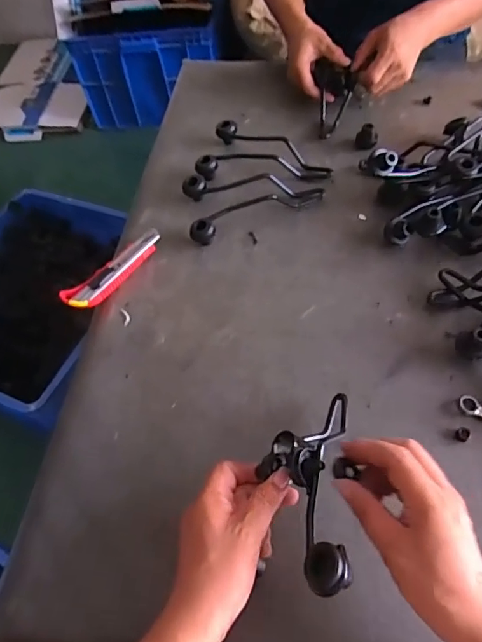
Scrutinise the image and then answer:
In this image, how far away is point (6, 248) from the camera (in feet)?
4.369

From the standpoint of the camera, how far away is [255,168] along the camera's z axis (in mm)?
714

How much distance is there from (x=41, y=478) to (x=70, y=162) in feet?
5.752

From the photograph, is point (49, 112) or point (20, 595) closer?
point (20, 595)

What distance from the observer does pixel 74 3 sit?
1.731 metres

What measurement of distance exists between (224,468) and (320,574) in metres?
0.122

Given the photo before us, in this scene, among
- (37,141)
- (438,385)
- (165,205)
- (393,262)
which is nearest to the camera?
(438,385)

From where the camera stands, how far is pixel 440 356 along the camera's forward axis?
0.534 meters

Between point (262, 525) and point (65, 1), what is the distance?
73.91 inches

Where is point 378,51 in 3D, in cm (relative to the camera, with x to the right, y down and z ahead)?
(20.2, -39.7, 70.6)

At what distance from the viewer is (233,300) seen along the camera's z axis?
60.2 cm

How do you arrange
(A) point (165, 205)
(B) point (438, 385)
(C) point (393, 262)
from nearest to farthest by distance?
(B) point (438, 385) < (C) point (393, 262) < (A) point (165, 205)

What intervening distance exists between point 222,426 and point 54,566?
20.8 centimetres

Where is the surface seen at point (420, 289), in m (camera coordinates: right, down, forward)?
(0.218, -0.038, 0.581)

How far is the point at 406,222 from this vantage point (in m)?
0.602

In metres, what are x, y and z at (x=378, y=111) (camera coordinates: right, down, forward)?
(0.224, -0.342, 0.781)

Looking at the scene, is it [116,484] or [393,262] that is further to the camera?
[393,262]

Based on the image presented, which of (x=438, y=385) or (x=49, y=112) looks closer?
(x=438, y=385)

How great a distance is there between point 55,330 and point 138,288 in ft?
2.115

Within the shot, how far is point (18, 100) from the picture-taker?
2.078 meters

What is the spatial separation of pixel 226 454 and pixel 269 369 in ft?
0.350

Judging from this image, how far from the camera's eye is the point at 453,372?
523 mm

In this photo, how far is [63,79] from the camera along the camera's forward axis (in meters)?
2.102
